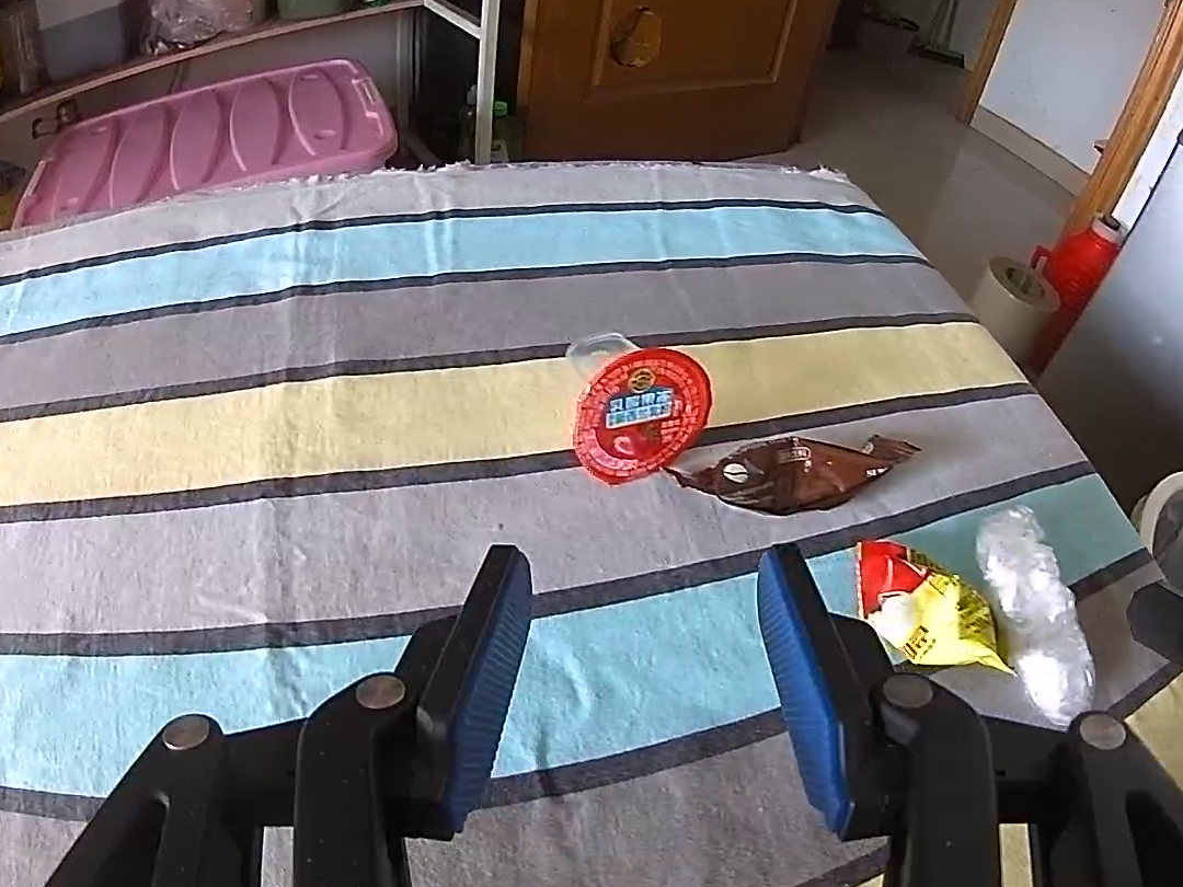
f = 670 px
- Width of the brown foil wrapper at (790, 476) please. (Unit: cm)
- Just about 2.6 cm.
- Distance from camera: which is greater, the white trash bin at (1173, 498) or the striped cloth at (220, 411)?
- the white trash bin
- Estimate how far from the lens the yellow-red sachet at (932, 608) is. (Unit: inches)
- 7.2 in from the camera.
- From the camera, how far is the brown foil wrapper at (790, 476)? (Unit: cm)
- 22.2 cm, roughly.
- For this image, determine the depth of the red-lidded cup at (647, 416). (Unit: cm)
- Its depth is about 21.3 cm.
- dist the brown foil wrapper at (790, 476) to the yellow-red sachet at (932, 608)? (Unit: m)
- approx 0.066 m
